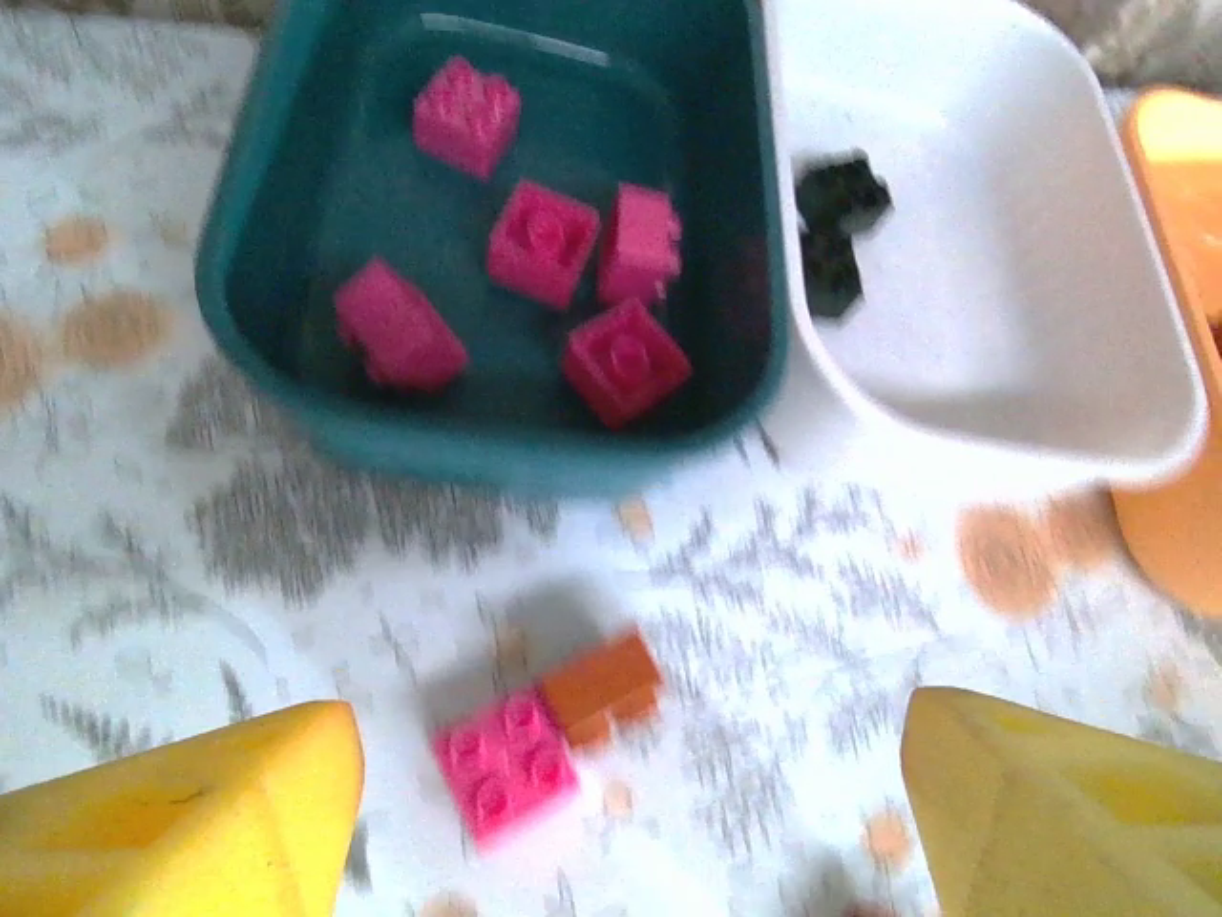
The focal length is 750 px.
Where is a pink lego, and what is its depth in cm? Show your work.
Position in the image: (464, 115)
Endpoints: (420, 93), (512, 140)
Apparent size = √((512 − 420)² + (140 − 93)²) = 103 px
Actual size ≈ 3.9 cm
Distance = focal length × actual size ÷ apparent size = 750 × 3.9 ÷ 103 = 28.4 cm
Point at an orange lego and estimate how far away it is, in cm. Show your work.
Position in the image: (608, 686)
Endpoints: (556, 718), (658, 666)
Apparent size = √((658 − 556)² + (718 − 666)²) = 114 px
Actual size ≈ 3.2 cm
Distance = focal length × actual size ÷ apparent size = 750 × 3.2 ÷ 114 = 21.1 cm
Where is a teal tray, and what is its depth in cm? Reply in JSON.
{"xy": [642, 90], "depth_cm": 33.8}
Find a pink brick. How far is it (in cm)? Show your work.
Position in the image: (621, 363)
Endpoints: (590, 322), (656, 404)
Apparent size = √((656 − 590)² + (404 − 322)²) = 105 px
Actual size ≈ 3.7 cm
Distance = focal length × actual size ÷ apparent size = 750 × 3.7 ÷ 105 = 26.4 cm
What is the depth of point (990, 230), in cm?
36.4
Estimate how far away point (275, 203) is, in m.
0.225
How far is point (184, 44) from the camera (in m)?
0.296
